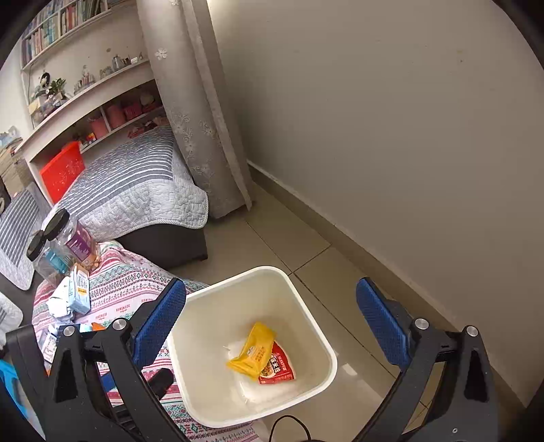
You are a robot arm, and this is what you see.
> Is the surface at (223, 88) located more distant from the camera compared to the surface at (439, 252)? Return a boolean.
True
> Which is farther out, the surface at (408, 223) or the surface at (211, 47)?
surface at (211, 47)
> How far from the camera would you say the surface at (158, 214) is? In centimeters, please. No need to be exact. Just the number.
44
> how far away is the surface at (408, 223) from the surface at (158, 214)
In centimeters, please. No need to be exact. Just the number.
56
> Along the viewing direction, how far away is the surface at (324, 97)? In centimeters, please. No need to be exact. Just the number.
42
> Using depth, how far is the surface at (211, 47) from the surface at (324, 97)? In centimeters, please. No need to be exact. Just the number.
38
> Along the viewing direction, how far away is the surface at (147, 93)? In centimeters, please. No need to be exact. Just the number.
89
